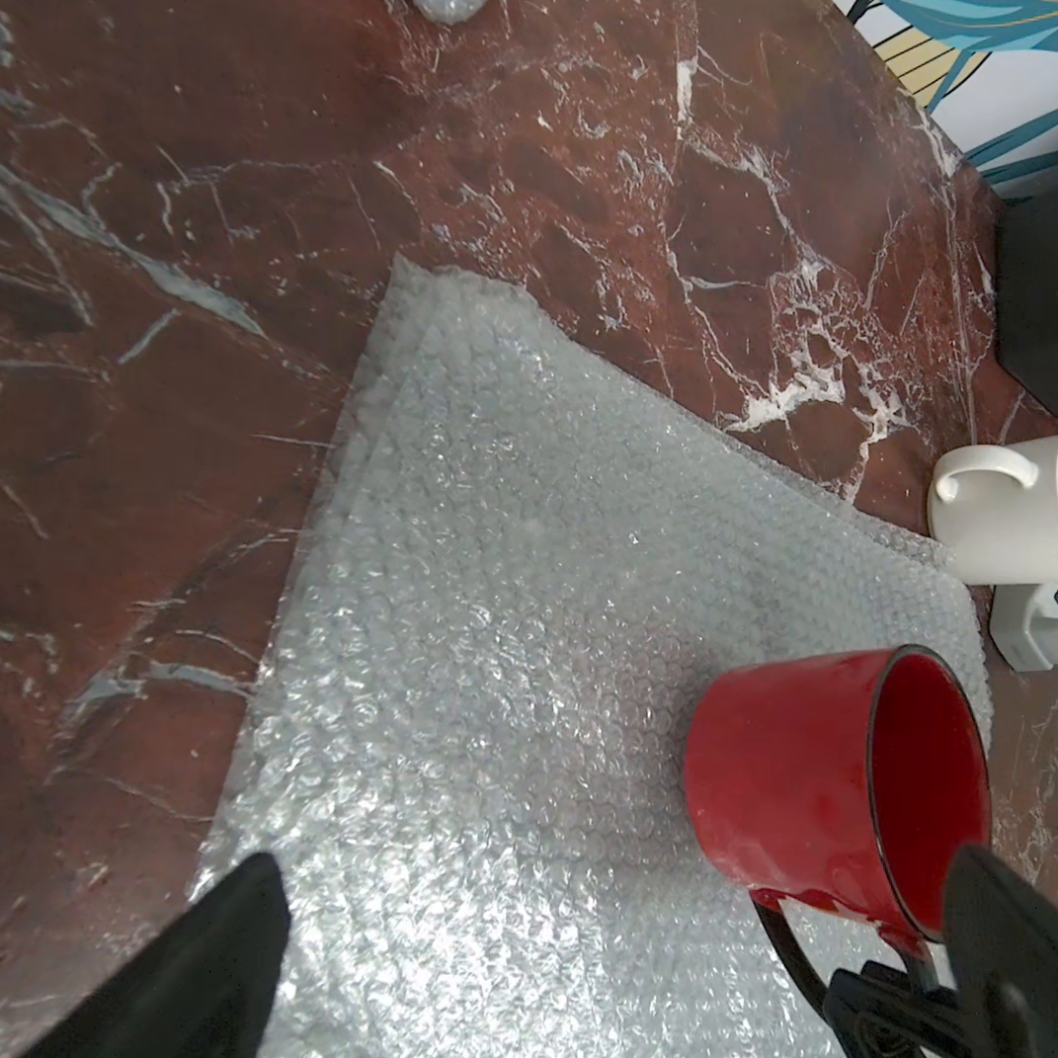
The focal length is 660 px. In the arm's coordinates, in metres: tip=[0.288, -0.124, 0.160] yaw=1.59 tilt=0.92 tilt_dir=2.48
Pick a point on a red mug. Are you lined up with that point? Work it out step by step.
Red mug: pixel (787, 779)
Going straight down, the gripper lands at: (316, 751)
Offset right in the image ≈ 0.138 m
Offset up in the image ≈ -0.015 m
Image right, in the arm's axes = (cos(yaw), sin(yaw)) = (cos(1.59), sin(1.59)) = (-0.019, 1.000)
Image up, in the arm's axes = (-sin(yaw), cos(yaw)) = (-1.000, -0.019)
Move = offset right × image right + offset up × image up = 0.138 × (-0.019, 1.000) + (-0.015) × (-1.000, -0.019) = (0.012, 0.138) m
Goal = tip + move = (0.288, -0.124) + (0.012, 0.138) = (0.300, 0.014) m
Distance to move = √(0.012² + 0.138²) = 0.139 m
Lined up (within 0.02 m)? 0.139 ≥ 0.02, so no
